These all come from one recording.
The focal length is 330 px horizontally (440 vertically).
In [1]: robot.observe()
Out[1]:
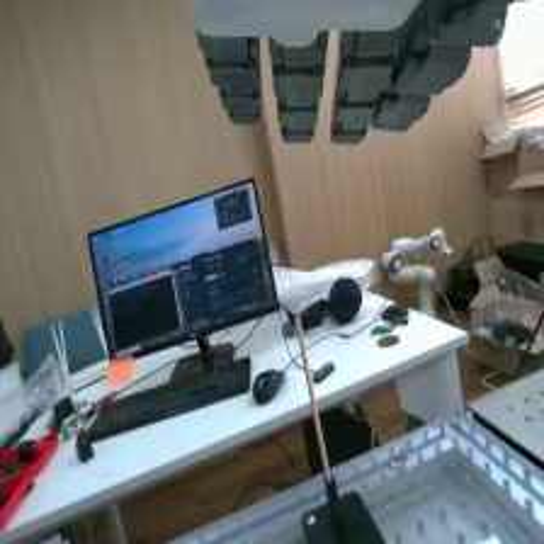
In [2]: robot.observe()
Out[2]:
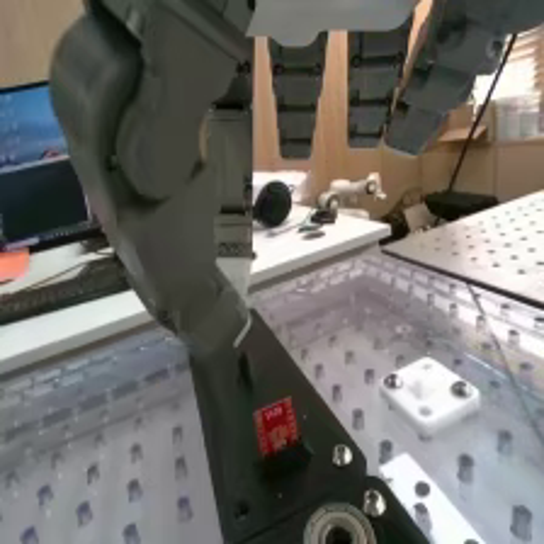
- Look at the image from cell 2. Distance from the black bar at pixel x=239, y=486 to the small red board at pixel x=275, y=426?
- about 1.1 inches
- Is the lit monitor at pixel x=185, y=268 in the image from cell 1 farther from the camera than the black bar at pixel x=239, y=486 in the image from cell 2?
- yes
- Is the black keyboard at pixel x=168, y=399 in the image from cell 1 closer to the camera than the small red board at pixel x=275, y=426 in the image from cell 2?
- no
